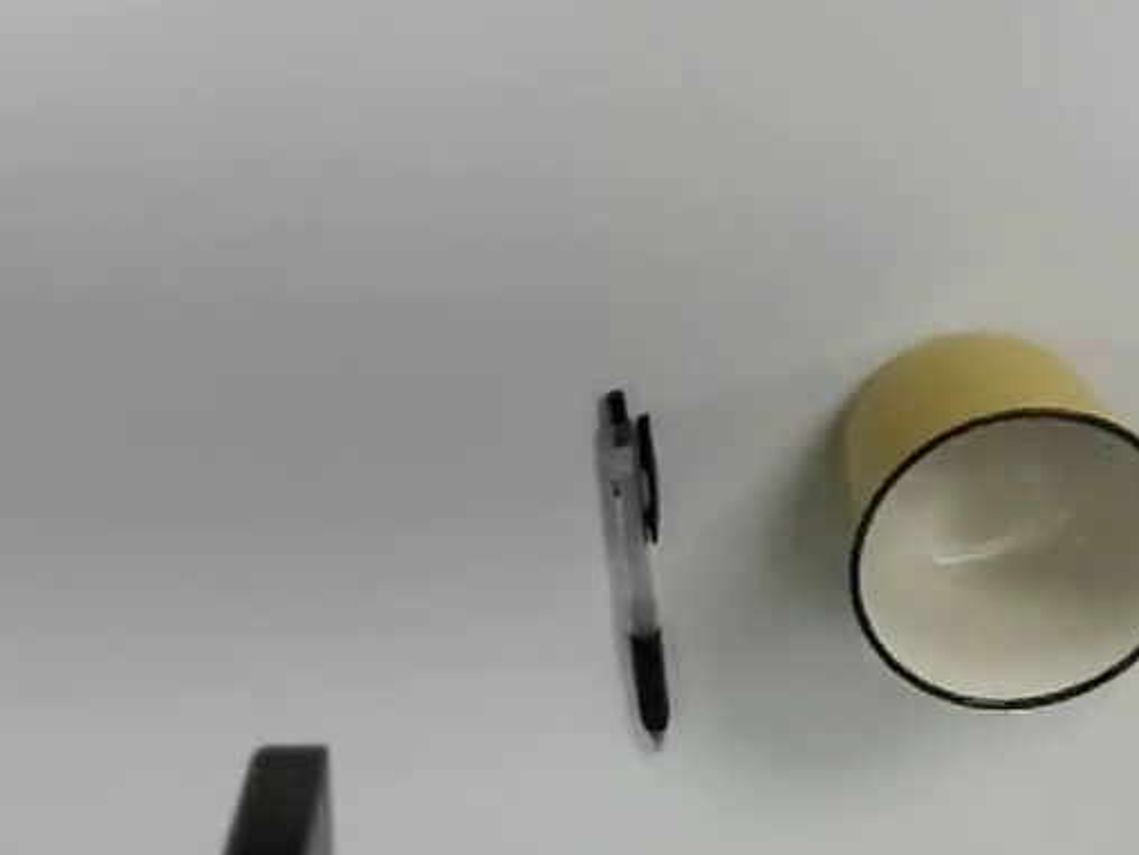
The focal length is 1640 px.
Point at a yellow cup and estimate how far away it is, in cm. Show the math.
Location: (1030, 566)
Opposite edges: (926, 344), (1083, 691)
Span in pixels = √((1083 - 926)² + (691 - 344)²) = 381 px
True span ≈ 11.7 cm
Distance = focal length · true span / span in pixels = 1640 · 11.7 / 381 = 50.4 cm
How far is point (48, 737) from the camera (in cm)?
64.1
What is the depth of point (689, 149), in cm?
50.9
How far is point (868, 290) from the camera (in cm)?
52.7
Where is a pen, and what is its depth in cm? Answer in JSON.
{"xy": [619, 431], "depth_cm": 55.3}
